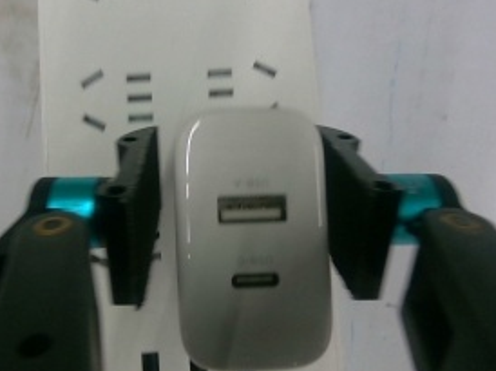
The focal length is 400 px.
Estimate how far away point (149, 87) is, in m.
0.12
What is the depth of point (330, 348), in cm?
11.7
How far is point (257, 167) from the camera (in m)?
0.09
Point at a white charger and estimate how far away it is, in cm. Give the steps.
Pixel: (252, 221)
Edge pixels: (247, 111), (257, 368)
Apparent span = sqrt((257 - 247)**2 + (368 - 111)**2) = 257 px
Physical span ~ 5.7 cm
Depth = focal length * physical span / apparent span = 400 * 5.7 / 257 = 8.9 cm
